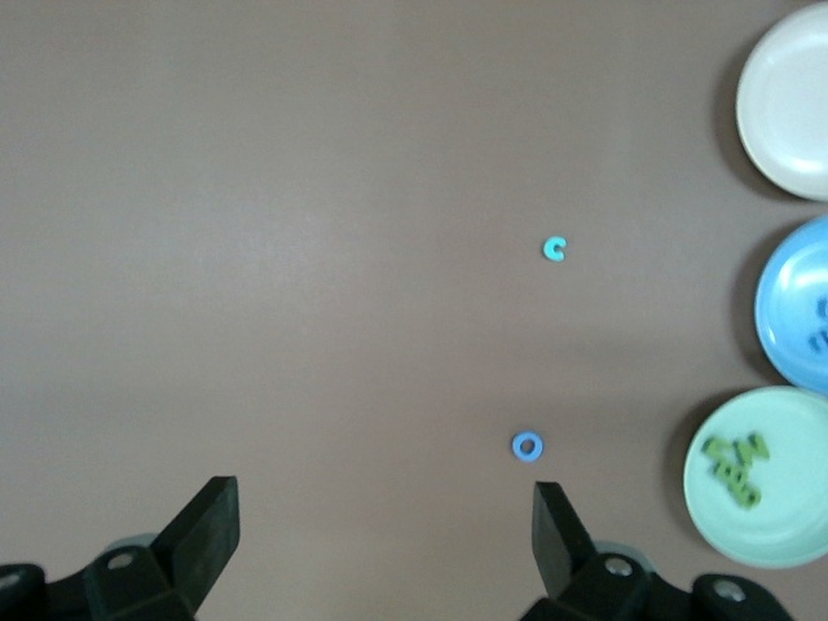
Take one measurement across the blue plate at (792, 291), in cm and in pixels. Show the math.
Real size ≈ 15.8 cm
Edges: (791, 234), (791, 382)
Size in pixels = 382 - 234 = 148 px
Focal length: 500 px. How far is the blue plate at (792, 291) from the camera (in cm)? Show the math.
Depth = focal length * real size / size in pixels = 500 * 15.8 / 148 = 53.4 cm
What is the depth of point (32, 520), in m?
0.596
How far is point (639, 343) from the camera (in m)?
0.563
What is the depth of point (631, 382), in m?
0.566
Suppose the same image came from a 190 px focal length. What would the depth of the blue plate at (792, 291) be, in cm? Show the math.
Depth = focal length * real size / size in pixels = 190 * 15.8 / 148 = 20.3 cm
